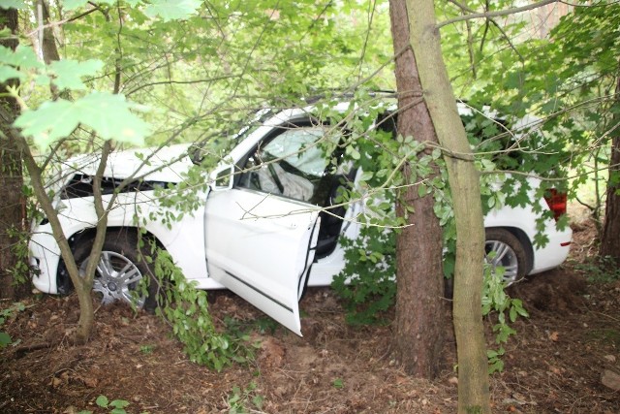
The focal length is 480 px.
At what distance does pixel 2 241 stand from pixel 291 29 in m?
2.92

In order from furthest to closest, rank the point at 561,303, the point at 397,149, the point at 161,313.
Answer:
the point at 561,303 > the point at 161,313 > the point at 397,149

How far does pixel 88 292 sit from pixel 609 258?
16.2 ft

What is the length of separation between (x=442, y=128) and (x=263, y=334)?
2.25 meters

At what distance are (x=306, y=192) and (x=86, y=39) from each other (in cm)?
235

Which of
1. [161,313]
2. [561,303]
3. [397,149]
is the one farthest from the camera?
[561,303]

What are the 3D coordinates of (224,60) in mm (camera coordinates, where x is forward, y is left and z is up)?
(4086, 735, 1253)

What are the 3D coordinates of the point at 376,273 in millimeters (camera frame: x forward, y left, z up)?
(3680, -512, -516)

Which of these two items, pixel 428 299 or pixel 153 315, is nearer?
pixel 428 299

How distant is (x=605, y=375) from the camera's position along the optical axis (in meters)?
3.08

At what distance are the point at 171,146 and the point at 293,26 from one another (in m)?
1.58

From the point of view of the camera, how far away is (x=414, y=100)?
2.73m

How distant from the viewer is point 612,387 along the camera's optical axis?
9.86ft

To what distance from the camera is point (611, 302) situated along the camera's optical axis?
4191mm

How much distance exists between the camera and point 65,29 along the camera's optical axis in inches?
155

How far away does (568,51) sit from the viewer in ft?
11.4

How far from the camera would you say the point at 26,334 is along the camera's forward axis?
330 cm

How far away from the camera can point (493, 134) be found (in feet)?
11.7

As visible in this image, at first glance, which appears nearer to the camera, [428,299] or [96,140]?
[428,299]

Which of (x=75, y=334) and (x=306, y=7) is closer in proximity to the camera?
(x=75, y=334)

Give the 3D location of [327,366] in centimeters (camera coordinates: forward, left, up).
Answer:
(330, -12, -110)

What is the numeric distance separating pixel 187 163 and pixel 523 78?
2.65m

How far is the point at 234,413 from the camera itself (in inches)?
109
